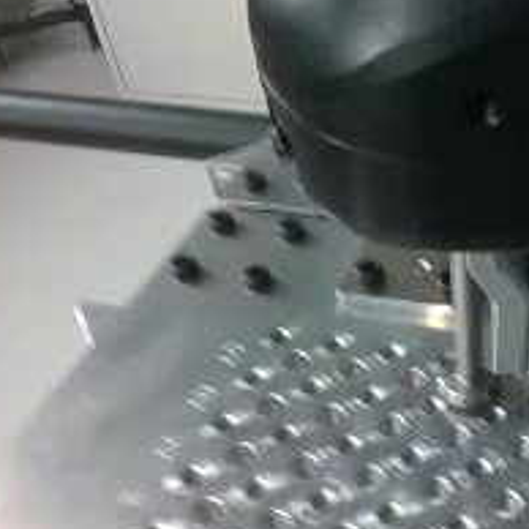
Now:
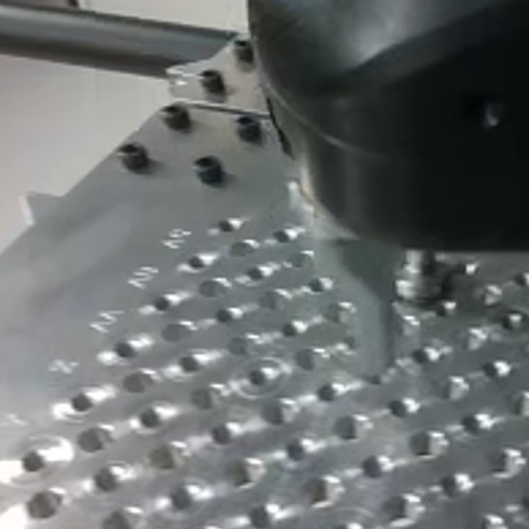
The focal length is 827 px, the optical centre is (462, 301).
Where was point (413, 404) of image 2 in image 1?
[471, 523]
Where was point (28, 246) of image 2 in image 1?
[88, 371]
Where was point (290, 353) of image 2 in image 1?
[348, 472]
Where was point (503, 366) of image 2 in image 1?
out of view
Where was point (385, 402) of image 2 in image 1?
[444, 521]
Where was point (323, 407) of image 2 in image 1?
out of view
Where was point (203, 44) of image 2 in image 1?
[240, 129]
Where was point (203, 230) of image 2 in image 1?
[255, 342]
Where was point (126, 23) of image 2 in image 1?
[164, 113]
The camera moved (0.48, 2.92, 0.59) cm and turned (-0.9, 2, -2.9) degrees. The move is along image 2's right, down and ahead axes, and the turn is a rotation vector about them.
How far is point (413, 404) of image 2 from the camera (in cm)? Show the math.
In image 1: (471, 523)
Lens distortion: small
With the camera's turn undone = (471, 523) rotated by (0.9, -2, 2.9) degrees = (431, 509)
Disparity in y = 509 - 404 = 105 px
Pixels from centre = 509 - 301 = 208 px
Depth = (focal length · move down - pixels from centre · move ahead) / disparity = (827 · 2.92 - 208 · 0.59) / 105 = (2414.84 - 122.72) / 105 = 2292.12 / 105 = 21.8 cm
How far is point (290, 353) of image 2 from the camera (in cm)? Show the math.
In image 1: (348, 472)
Lens distortion: small
With the camera's turn undone = (348, 472) rotated by (0.9, -2, 2.9) degrees = (311, 453)
Disparity in y = 453 - 353 = 100 px
Pixels from centre = 453 - 301 = 152 px
Depth = (focal length · move down - pixels from centre · move ahead) / disparity = (827 · 2.92 - 152 · 0.59) / 100 = (2414.84 - 89.68) / 100 = 2325.16 / 100 = 23.3 cm
